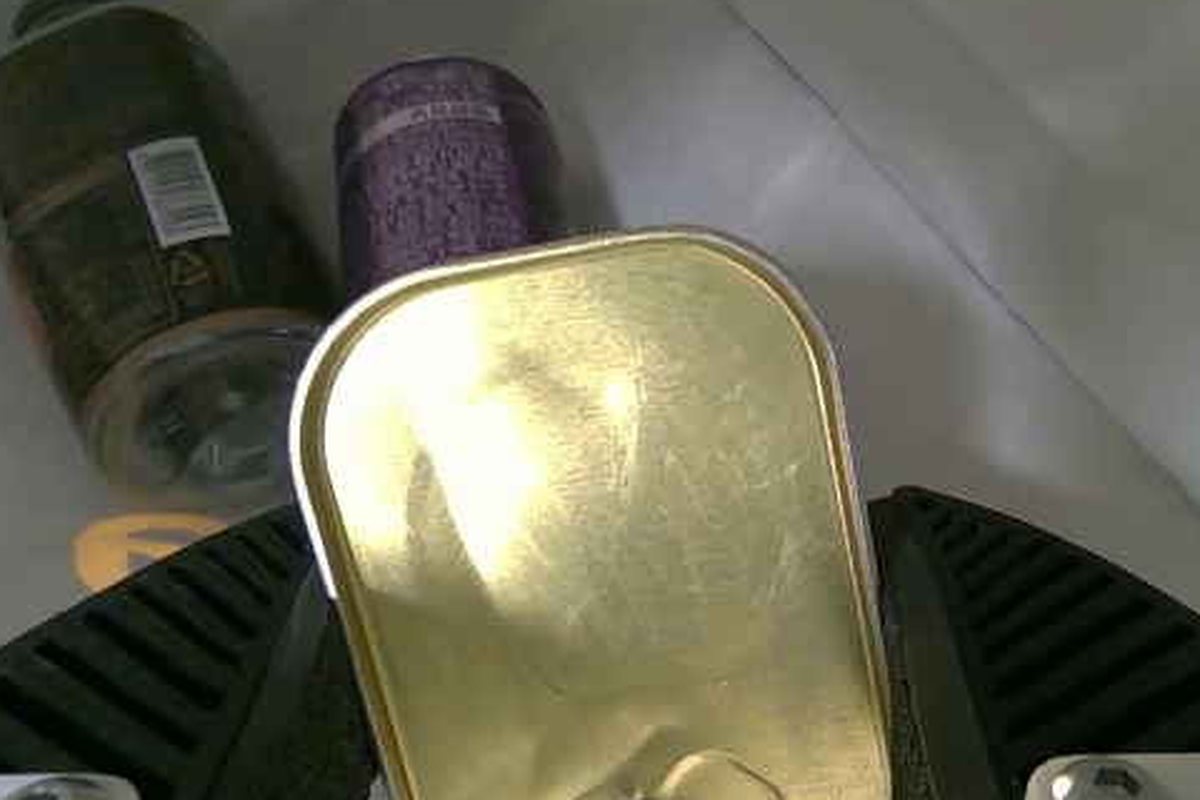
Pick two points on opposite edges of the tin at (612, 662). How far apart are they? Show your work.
True span ~ 5.1 cm
Edge pixels: (371, 709), (877, 612)
Span in the image = sqrt((877 - 371)**2 + (709 - 612)**2) = 515 px
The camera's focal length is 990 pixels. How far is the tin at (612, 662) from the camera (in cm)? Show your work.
Depth = focal length * true span / span in the image = 990 * 5.1 / 515 = 9.8 cm
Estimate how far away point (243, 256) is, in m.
0.216
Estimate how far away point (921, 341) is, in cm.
23.7
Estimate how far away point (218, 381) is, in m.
0.211
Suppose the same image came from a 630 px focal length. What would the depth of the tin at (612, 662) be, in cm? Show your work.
Depth = focal length * true span / span in the image = 630 * 5.1 / 515 = 6.2 cm
